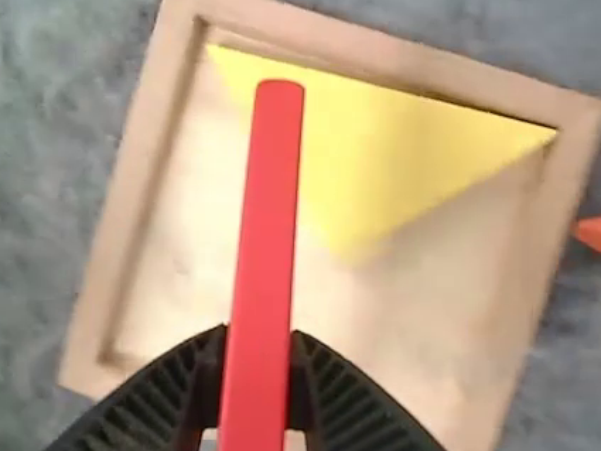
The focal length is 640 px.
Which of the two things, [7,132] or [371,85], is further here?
[7,132]

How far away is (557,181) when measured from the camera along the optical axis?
173 millimetres

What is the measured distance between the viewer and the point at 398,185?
0.177 metres

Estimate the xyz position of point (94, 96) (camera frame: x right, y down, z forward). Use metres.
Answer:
(-0.063, -0.039, 0.194)

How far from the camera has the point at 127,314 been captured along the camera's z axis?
19.3cm

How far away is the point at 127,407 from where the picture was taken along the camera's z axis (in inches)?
3.97

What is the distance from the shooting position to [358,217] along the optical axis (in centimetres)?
17.9

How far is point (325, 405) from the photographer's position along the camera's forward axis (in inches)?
4.23

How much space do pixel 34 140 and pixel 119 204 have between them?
37 millimetres

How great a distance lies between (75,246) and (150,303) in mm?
30

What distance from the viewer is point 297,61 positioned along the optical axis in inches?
7.29

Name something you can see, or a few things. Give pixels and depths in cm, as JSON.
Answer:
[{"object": "square wooden tray", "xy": [132, 211], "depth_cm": 18.5}, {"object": "yellow triangle", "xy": [396, 156], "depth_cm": 17.7}]

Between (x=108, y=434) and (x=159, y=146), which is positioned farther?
(x=159, y=146)

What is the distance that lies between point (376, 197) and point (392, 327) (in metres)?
0.039

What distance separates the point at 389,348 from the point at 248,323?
3.40 inches

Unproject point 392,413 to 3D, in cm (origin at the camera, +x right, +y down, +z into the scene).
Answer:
(1.5, 3.0, 10.3)

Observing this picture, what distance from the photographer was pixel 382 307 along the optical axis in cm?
18.6
